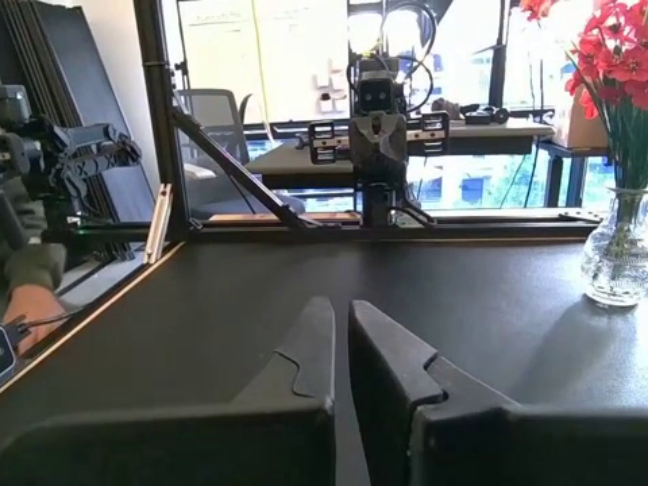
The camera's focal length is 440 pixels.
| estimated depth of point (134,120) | 315.0 cm |
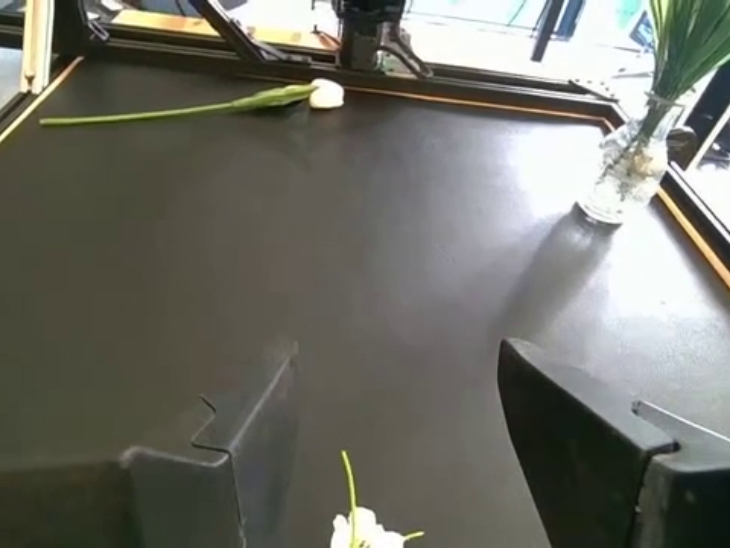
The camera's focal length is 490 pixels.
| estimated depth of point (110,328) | 33.7 cm |
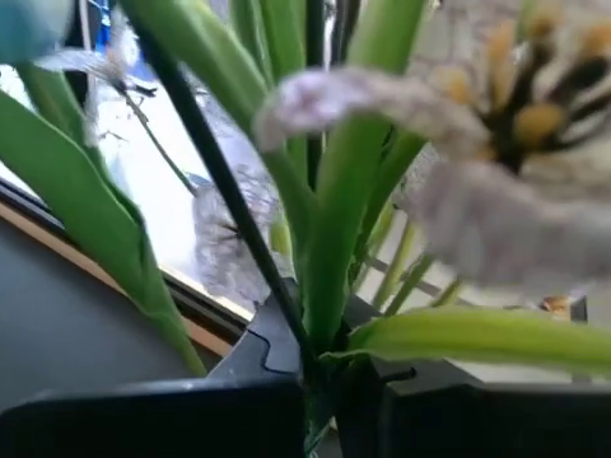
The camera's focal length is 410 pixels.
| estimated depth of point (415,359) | 6.9 cm |
